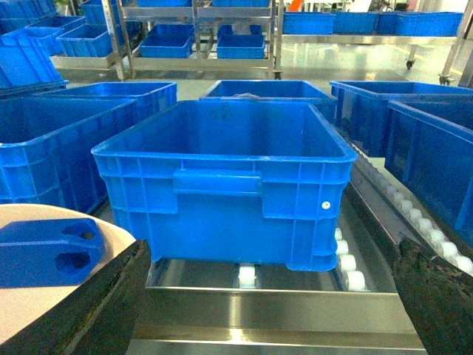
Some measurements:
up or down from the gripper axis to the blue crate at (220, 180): Down.
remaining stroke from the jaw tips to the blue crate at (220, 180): 21.2 cm.
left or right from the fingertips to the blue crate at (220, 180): Left.
